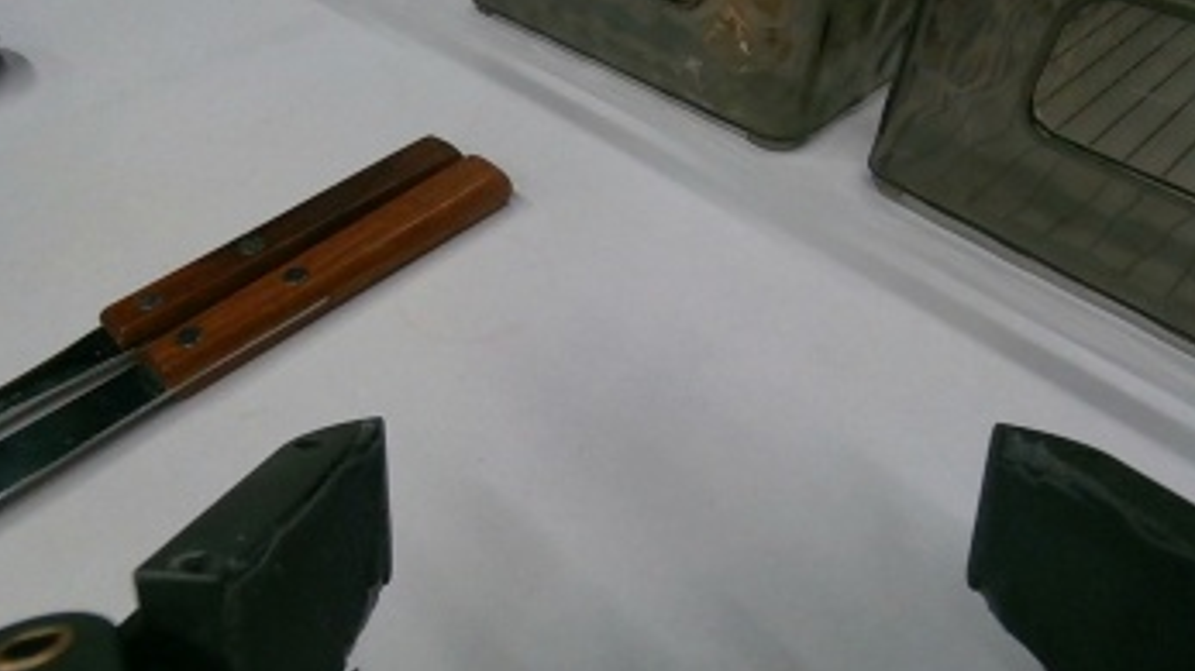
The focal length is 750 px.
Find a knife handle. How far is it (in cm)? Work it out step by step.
Position in the image: (194, 287)
Edge pixels: (111, 333), (450, 148)
Size in pixels = √((450 - 111)² + (333 - 148)²) = 386 px
Physical size ≈ 9.5 cm
Distance = focal length × physical size / size in pixels = 750 × 9.5 / 386 = 18.5 cm
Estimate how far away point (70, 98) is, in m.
0.250
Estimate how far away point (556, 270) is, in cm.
18.8
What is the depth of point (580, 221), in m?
0.199
